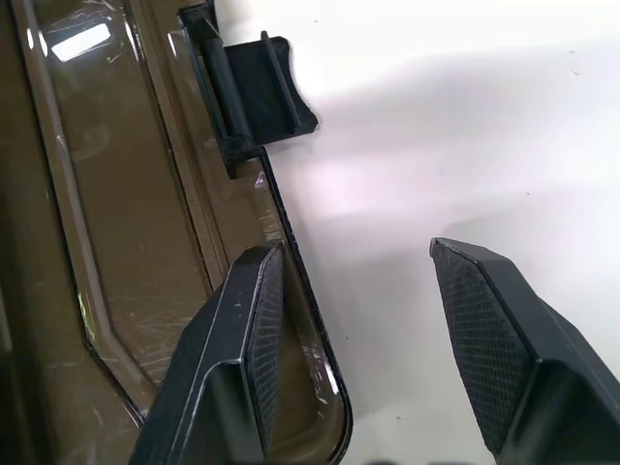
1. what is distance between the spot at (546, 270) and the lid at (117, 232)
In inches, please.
4.7 inches
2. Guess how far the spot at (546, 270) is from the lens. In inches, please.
4.2 inches
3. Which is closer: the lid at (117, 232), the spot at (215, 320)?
The spot at (215, 320)
